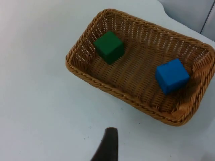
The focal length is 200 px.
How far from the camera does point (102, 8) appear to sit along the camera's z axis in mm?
594

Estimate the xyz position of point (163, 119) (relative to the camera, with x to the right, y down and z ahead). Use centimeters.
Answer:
(10.6, 6.2, 38.7)

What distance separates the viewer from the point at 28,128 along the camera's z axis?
1.575ft

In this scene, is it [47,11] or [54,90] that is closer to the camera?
[54,90]

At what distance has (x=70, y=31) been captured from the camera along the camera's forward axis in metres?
0.576

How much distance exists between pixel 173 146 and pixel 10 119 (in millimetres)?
377

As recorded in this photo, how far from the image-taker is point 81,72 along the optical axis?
1.460 feet

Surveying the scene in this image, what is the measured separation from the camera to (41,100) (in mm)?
505

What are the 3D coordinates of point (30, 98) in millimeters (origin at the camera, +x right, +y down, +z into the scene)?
(-188, 31, 510)

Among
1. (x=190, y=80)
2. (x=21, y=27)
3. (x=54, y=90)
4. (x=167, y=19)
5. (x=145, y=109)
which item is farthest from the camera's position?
(x=21, y=27)

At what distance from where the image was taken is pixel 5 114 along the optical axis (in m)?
0.502

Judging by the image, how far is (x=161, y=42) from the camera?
1.587 feet

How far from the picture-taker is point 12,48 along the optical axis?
0.578m

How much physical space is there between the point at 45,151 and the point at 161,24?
428 millimetres

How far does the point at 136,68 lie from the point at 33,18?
1.155 feet

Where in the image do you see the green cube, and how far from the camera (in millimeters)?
(108,46), 466 millimeters

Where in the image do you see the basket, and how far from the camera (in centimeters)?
(110,88), 42.3 centimeters

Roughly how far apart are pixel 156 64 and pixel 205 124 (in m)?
0.169

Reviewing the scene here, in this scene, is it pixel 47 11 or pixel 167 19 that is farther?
pixel 47 11
